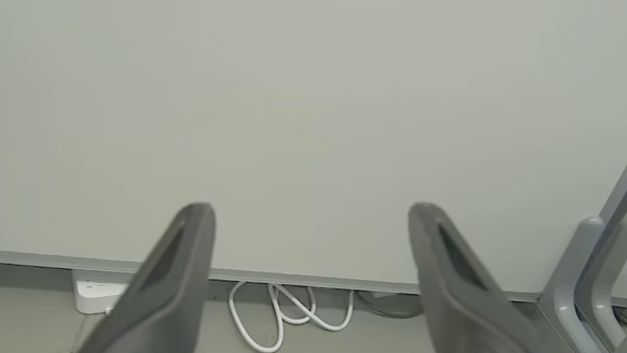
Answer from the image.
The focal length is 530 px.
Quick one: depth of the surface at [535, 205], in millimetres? 783 mm
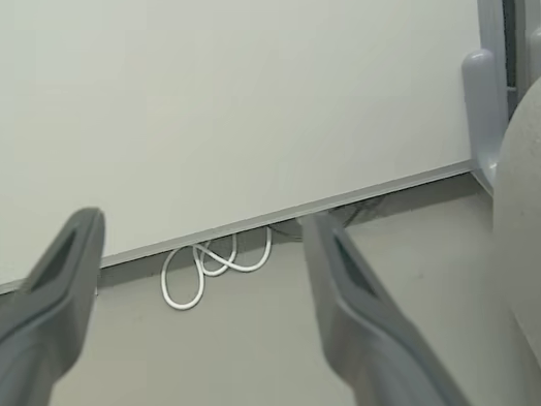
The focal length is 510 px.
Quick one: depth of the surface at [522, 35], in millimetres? 667 mm
